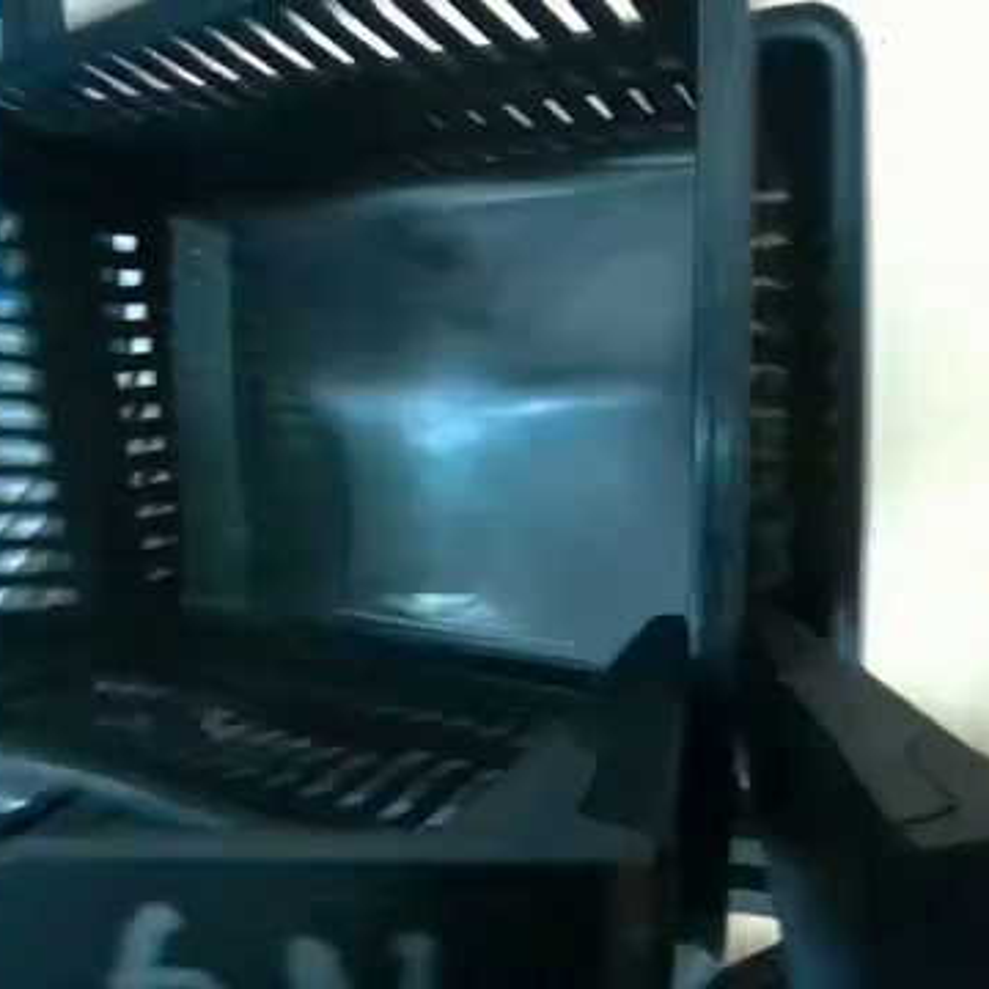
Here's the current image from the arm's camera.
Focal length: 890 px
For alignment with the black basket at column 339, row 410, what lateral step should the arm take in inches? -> left by 3.3
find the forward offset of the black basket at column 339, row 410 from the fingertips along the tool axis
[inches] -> 4.7
